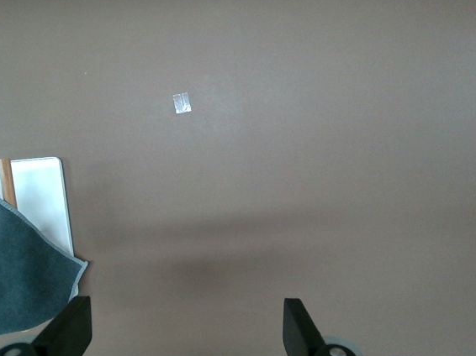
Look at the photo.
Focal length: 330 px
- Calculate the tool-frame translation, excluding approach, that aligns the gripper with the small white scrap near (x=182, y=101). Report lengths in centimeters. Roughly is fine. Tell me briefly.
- Move the gripper 3 cm left and 16 cm up.
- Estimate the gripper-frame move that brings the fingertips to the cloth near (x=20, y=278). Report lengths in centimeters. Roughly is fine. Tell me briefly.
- Shift 25 cm left, 10 cm down and 27 cm forward.
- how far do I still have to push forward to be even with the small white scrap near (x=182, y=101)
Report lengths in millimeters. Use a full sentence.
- The small white scrap near (x=182, y=101) lies ahead of the gripper tips, along the gripper axis, by 373 mm.
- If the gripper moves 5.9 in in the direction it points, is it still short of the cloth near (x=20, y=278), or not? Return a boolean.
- true
